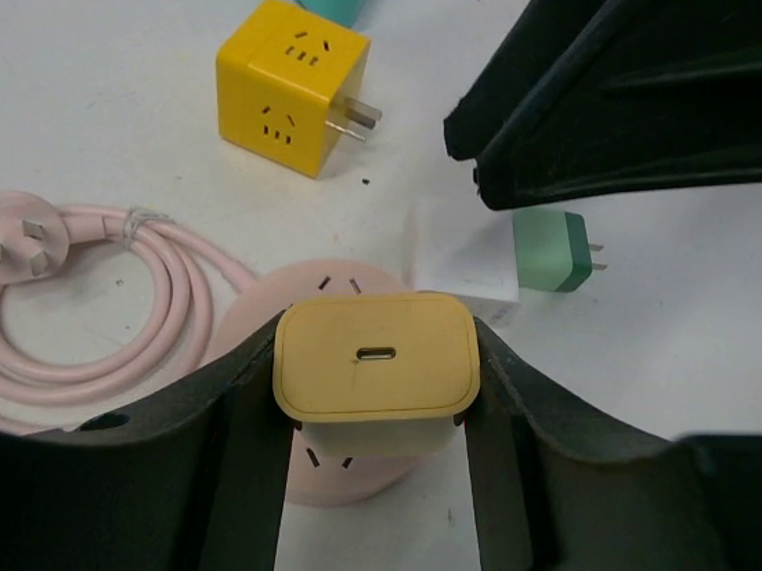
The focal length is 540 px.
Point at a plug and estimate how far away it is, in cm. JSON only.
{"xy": [292, 65], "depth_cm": 25.8}
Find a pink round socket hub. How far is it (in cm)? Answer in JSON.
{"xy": [320, 480], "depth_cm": 19.8}
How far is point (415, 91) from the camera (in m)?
0.358
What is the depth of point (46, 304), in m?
0.231
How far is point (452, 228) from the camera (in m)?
0.271
